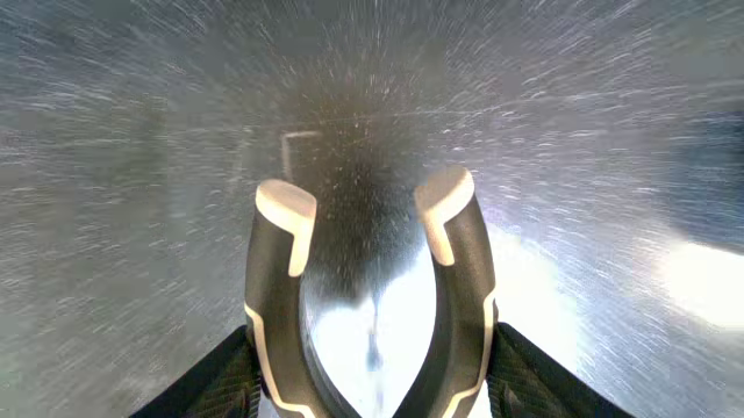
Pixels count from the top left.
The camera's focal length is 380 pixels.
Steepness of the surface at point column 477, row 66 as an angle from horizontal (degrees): 0 deg
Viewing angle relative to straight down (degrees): 5 deg
